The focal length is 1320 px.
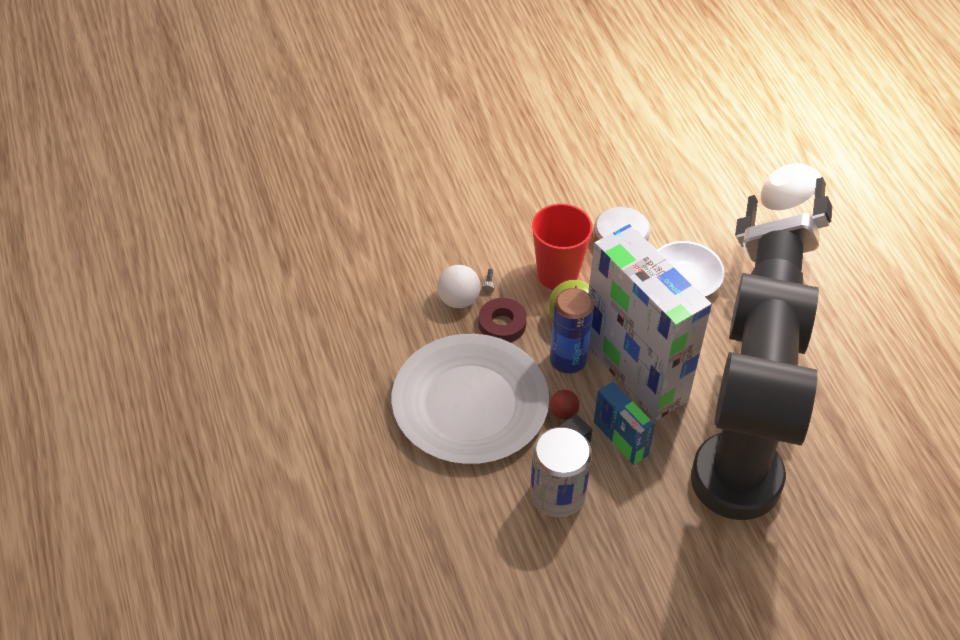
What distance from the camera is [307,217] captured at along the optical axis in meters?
2.048

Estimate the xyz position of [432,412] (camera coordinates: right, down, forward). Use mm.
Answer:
(-65, 127, 1823)

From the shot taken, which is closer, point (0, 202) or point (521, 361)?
point (521, 361)

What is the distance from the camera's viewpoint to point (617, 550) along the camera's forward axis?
5.577 feet

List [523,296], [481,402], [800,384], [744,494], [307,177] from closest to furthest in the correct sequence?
[800,384] < [744,494] < [481,402] < [523,296] < [307,177]

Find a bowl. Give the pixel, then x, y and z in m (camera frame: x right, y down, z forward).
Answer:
(789, 187), at (0.450, -0.192, 1.921)

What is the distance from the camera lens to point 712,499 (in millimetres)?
1714

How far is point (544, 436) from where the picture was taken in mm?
1675

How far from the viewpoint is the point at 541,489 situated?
5.533ft

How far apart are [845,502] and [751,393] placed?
1.086ft

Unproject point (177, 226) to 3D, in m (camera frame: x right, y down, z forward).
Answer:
(-0.465, -0.144, 2.033)

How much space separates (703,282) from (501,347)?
330 millimetres

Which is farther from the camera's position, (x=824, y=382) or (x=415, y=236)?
(x=415, y=236)

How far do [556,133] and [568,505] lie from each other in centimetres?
71.6

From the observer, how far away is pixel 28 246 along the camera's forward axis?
2.005 m

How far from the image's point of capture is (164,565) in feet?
5.510

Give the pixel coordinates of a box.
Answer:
(623, 423)

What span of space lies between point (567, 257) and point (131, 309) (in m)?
0.640

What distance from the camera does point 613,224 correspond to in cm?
199.9
